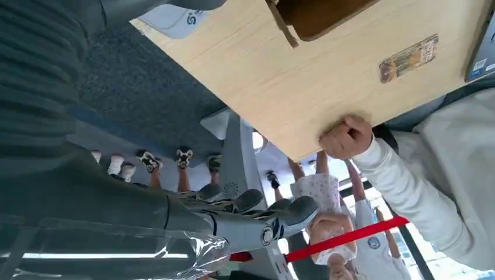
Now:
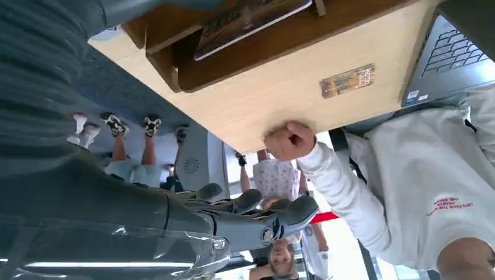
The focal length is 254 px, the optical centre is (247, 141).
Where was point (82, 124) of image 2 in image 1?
[120, 164]
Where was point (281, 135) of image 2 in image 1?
[339, 130]
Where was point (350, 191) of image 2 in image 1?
[415, 187]
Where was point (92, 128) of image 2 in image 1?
[129, 167]
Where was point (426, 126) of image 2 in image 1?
[485, 109]
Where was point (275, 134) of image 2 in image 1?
[331, 132]
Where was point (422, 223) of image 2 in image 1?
out of view
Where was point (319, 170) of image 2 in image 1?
[380, 167]
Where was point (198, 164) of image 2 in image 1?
[237, 187]
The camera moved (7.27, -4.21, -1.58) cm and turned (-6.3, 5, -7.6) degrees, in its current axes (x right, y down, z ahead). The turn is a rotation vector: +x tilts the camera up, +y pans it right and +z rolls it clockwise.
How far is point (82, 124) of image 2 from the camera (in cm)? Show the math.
Same point in image 1: (120, 164)
Lens distortion: small
With the camera's turn undone = (120, 164) rotated by (6.3, -5, 7.6) degrees = (91, 117)
Shift in x = 91 - 82 = 9 px, too small to triangulate
Depth by eye ≈ 176.5 cm
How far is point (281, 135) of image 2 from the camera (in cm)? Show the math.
Same point in image 1: (339, 130)
Lens distortion: small
With the camera's turn undone = (339, 130) rotated by (6.3, -5, 7.6) degrees = (318, 113)
Shift in x = 318 - 281 = 37 px
Pixels from centre = 318 - 247 = 71 px
Depth = (focal length * move right - pixels from centre * move ahead) / shift = (254 * 7.27 - 71 * (-1.58)) / 37 = (1846.58 - (-112.18)) / 37 = 1958.76 / 37 = 52.9 cm
